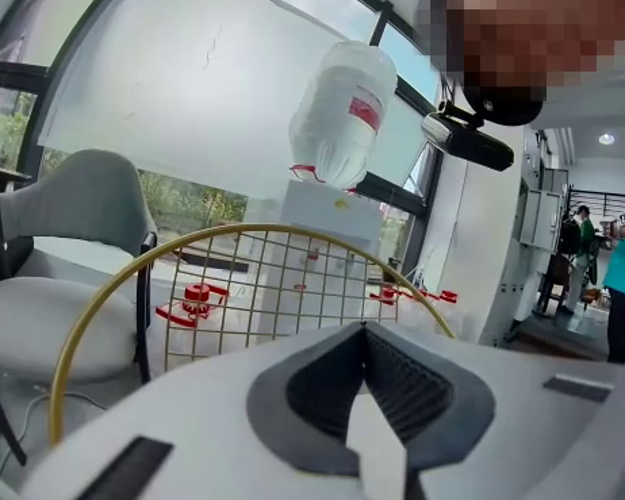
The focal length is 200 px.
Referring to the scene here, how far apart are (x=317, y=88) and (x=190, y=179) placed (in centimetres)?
75.3

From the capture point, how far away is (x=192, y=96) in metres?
0.777

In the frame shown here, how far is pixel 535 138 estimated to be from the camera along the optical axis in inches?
30.75

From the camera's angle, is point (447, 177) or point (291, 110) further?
point (447, 177)

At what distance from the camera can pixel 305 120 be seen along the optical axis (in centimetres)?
48.0

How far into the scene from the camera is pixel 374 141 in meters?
0.505

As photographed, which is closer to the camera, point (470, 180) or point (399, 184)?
point (470, 180)

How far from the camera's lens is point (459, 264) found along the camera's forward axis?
1.094 m

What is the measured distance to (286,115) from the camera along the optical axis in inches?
37.29

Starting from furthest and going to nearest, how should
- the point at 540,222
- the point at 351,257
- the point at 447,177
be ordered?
the point at 447,177, the point at 540,222, the point at 351,257

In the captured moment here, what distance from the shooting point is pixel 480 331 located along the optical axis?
3.009 ft

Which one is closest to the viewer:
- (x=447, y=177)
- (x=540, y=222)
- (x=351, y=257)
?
(x=351, y=257)

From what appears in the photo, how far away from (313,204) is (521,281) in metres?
1.686

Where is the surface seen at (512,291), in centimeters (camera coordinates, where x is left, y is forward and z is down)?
(-132.6, 98.7, 34.1)

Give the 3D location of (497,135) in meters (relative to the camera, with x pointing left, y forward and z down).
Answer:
(-1.175, 0.847, -0.728)

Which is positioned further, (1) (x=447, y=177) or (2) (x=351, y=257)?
(1) (x=447, y=177)

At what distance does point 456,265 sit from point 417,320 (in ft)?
1.727

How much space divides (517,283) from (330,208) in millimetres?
1534

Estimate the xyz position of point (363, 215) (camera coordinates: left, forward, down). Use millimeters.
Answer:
(-125, 491, -85)

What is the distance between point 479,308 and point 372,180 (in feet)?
3.368

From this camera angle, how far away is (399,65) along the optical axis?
1039 mm

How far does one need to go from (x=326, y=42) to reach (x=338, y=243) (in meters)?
1.290

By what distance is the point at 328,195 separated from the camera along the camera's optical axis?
444 mm
